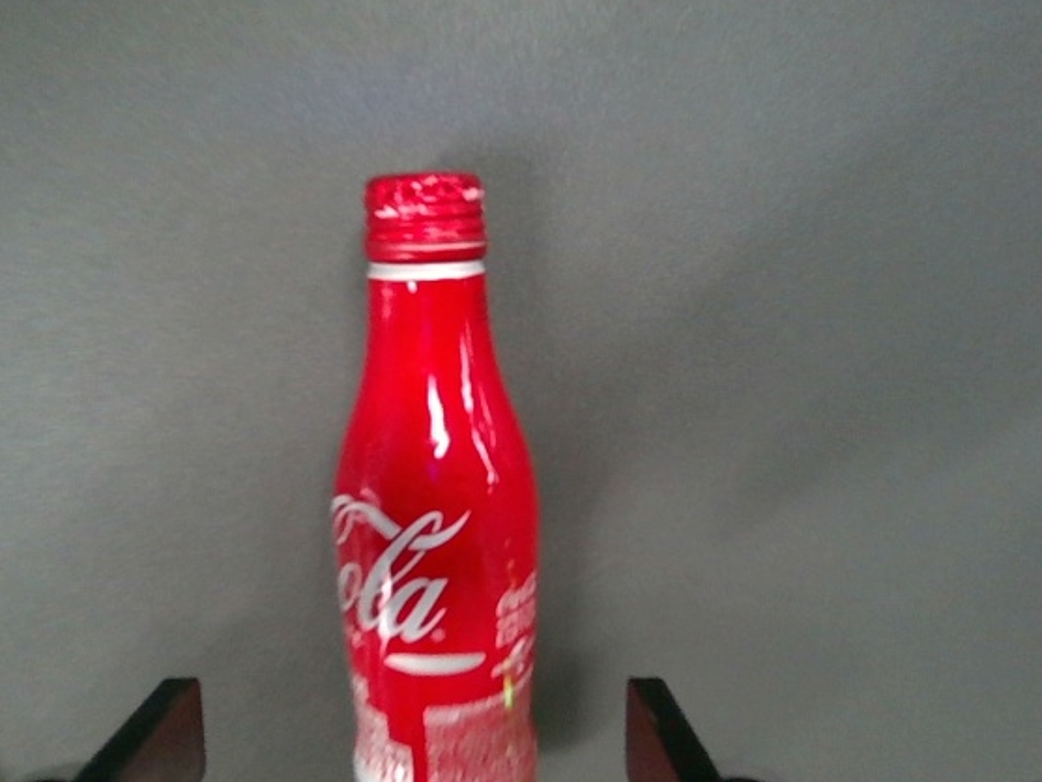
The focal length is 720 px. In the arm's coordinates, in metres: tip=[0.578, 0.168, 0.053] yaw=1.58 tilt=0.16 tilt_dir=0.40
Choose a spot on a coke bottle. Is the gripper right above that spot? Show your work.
Coke bottle: pixel (429, 464)
Going straight down, the gripper lands at: (406, 676)
Error right in the image ≈ 0.006 m
Error up in the image ≈ 0.049 m
Image right, in the arm's axes = (cos(yaw), sin(yaw)) = (cos(1.58), sin(1.58)) = (-0.009, 1.000)
Image up, in the arm's axes = (-sin(yaw), cos(yaw)) = (-1.000, -0.009)
Move = error right × image right + error up × image up = 0.006 × (-0.009, 1.000) + 0.049 × (-1.000, -0.009) = (-0.049, 0.006) m
New position = tip + move = (0.578, 0.168) + (-0.049, 0.006) = (0.529, 0.174) m
Distance to move = √((-0.049)² + 0.006²) = 0.049 m
Lined up (within 0.02 m)? 0.049 ≥ 0.02, so no
